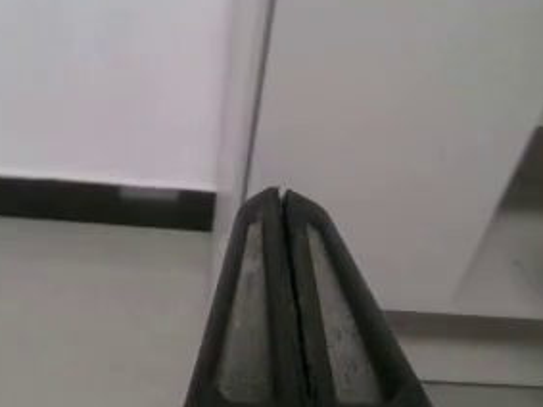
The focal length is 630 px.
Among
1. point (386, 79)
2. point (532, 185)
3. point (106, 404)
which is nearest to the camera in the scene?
point (386, 79)

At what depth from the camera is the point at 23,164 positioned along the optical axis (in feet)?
2.806

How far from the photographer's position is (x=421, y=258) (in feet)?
2.172

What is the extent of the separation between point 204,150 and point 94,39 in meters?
0.206

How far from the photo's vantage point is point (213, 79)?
0.811 metres

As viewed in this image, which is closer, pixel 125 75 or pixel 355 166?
pixel 355 166

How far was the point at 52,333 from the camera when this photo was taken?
29.94 inches

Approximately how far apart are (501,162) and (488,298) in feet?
0.712

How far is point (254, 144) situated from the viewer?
0.558m

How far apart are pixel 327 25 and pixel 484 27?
4.92 inches

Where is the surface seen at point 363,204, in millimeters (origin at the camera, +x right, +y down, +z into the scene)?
(86, 1, 611)

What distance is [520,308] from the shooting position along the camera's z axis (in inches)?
29.37

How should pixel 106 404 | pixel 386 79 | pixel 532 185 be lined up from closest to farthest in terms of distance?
pixel 386 79 → pixel 106 404 → pixel 532 185

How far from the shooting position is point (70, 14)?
74.7cm

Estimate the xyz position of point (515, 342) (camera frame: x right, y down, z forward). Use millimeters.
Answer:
(331, 191, 870)

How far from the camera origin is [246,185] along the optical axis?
58.3 centimetres

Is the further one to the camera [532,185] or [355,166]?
[532,185]

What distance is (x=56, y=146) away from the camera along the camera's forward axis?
846mm

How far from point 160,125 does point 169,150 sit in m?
0.041

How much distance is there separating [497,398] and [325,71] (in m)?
0.528

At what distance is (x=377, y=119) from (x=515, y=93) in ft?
0.382

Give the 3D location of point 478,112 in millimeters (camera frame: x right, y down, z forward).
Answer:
(176, -78, 556)

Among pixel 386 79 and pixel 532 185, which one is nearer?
pixel 386 79
